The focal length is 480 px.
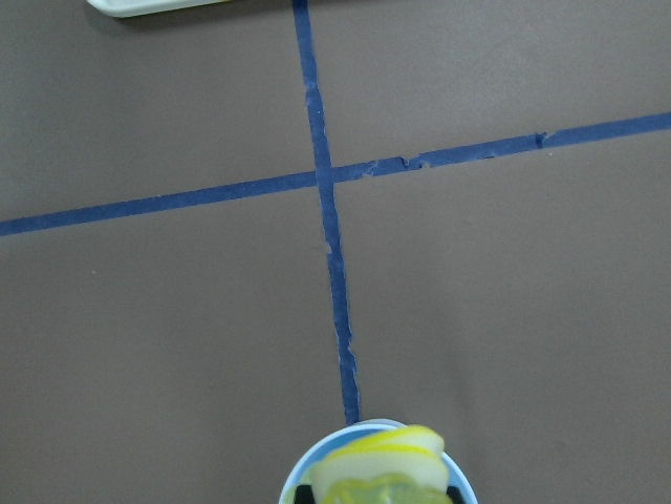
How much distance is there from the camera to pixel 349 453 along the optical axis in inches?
5.10

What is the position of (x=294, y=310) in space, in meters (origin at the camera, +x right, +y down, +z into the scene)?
(-0.025, 0.035, 0.282)

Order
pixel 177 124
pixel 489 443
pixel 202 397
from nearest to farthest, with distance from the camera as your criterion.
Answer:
pixel 489 443 → pixel 202 397 → pixel 177 124

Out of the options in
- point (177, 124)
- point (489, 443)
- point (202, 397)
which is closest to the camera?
point (489, 443)

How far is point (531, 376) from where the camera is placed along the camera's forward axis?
0.856 ft

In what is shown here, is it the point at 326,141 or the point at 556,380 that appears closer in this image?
the point at 556,380

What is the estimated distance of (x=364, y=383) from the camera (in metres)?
0.270

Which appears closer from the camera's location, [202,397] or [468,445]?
[468,445]

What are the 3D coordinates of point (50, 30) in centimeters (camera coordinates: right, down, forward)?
(-20.0, -15.4, 33.8)

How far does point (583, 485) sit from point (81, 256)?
1.032 feet

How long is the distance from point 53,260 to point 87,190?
4.9cm

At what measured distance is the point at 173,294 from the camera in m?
0.292

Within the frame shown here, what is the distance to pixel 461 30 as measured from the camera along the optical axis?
0.988 ft

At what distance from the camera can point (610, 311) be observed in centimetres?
26.2

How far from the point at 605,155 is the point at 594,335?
0.334 feet

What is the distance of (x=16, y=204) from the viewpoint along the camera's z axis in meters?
0.317

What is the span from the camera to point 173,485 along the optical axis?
272 mm

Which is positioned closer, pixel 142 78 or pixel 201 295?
pixel 201 295

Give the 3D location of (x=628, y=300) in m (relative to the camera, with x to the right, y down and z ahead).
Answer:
(0.158, 0.027, 0.262)

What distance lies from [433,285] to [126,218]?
0.635 feet

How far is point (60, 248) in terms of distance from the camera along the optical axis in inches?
12.06

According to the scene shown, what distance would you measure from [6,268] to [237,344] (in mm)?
162

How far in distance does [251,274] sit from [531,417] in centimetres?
17.4
